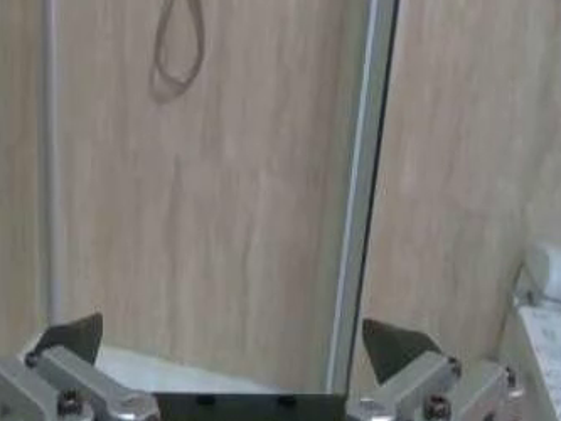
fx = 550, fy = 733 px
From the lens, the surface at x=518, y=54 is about 133 centimeters away.
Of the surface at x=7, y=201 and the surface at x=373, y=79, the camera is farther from the surface at x=7, y=201.
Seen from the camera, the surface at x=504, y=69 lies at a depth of 134 centimeters.
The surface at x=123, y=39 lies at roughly 137 centimeters from the camera.
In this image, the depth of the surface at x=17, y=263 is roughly 146 centimeters.
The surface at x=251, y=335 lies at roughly 153 centimeters from the camera.
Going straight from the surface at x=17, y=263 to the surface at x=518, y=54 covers 133 centimeters.
